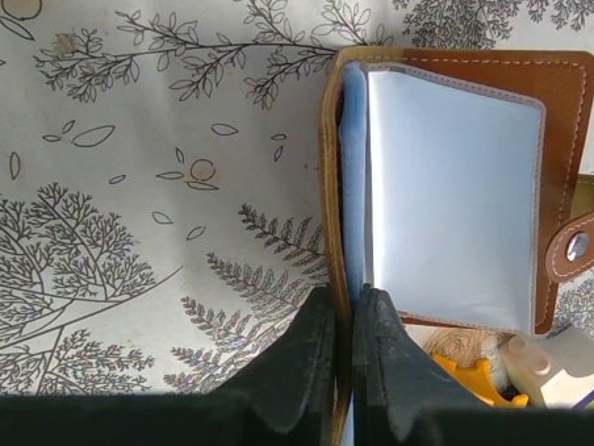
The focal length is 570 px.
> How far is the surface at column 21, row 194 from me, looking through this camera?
159 mm
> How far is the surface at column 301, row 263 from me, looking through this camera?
208 mm
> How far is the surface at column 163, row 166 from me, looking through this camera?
171 mm
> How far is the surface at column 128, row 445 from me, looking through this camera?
32 mm
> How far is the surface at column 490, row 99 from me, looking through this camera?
144 mm
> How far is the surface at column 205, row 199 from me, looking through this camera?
181 mm
